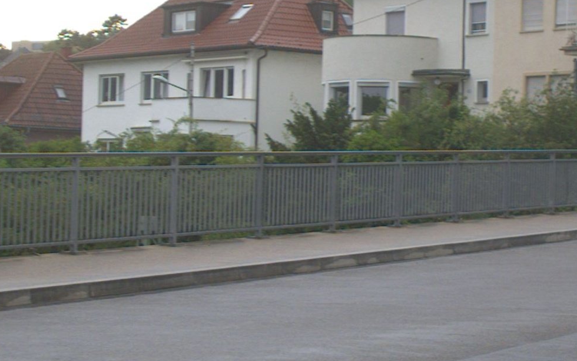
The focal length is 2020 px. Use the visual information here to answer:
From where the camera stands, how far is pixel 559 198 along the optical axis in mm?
37701

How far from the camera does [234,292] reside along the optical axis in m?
20.5

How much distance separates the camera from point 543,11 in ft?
238

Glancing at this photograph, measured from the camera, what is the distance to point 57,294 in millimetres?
19486

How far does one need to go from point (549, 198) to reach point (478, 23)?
38.4 m

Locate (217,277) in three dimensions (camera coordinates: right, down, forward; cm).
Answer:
(-77, 105, 2197)

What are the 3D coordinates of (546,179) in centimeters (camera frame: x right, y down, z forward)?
(473, -2, 3712)

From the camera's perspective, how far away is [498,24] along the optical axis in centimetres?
7451

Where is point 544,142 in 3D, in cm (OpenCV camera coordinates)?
(567, -84, 4474)

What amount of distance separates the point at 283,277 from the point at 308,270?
1.38 m

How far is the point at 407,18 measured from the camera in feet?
258

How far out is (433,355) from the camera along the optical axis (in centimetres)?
1420

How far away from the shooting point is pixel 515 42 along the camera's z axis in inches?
2890

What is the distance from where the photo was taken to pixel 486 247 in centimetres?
2860
